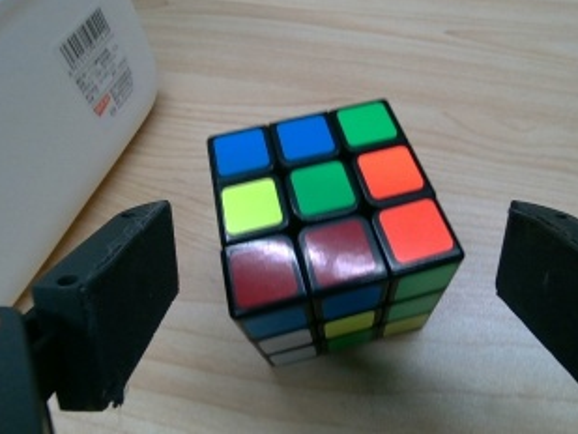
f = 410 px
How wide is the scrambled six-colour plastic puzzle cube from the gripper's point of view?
Approximately 5.4 cm.

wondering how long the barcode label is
Roughly 3.5 cm at its longest.

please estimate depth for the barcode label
Roughly 15.1 cm from the viewpoint.

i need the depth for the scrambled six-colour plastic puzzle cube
The depth is 9.9 cm.

